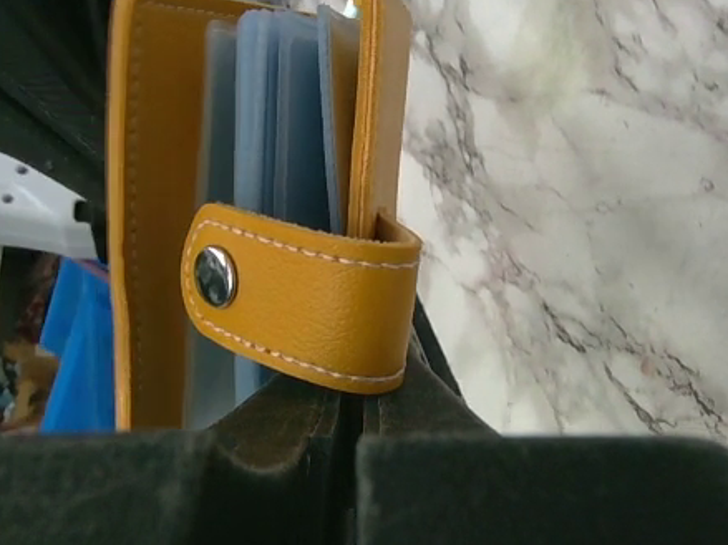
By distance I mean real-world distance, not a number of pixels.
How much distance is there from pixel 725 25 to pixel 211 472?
24.9cm

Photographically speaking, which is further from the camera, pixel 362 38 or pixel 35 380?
pixel 35 380

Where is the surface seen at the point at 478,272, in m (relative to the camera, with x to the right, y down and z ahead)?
(0.056, 0.000, 0.317)

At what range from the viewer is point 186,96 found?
0.377 feet

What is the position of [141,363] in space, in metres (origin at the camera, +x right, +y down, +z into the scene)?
(-0.040, 0.016, 0.120)

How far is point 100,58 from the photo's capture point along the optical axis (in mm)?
136

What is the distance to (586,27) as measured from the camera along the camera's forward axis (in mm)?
275

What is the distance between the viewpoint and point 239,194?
4.25 inches

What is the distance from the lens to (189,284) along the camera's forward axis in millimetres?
102

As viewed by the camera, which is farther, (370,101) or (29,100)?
(29,100)

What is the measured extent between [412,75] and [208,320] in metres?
0.32

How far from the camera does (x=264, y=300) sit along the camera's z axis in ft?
0.31

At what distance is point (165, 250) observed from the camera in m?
0.12

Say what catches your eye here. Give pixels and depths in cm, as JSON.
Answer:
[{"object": "strap", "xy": [294, 295], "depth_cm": 9.2}]

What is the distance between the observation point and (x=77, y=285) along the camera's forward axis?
2.307 ft

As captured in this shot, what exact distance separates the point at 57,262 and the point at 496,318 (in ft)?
9.19

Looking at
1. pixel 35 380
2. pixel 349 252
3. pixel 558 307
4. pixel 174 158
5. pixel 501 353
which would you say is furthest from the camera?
pixel 35 380
